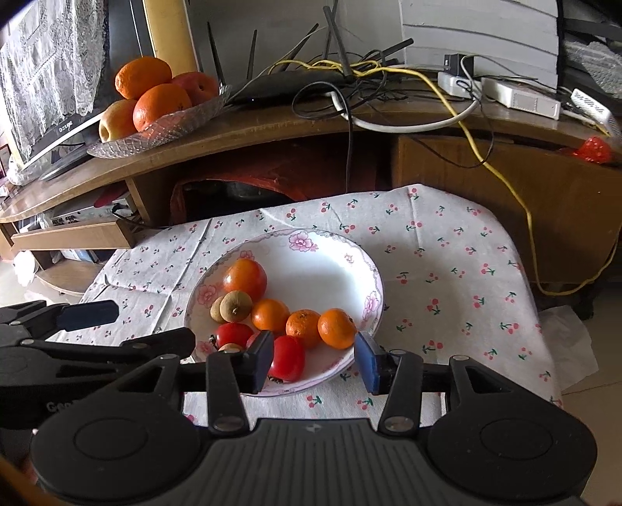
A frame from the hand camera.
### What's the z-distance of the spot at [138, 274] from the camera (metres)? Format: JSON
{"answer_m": 0.362}

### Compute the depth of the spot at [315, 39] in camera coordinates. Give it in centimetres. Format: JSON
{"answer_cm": 49.0}

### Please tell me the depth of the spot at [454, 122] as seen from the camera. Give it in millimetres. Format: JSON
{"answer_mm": 268}

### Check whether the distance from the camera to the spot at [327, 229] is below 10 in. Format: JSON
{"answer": false}

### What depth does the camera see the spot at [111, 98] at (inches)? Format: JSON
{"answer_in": 18.1}

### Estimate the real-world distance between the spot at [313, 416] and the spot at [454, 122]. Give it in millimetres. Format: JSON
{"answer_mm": 329}

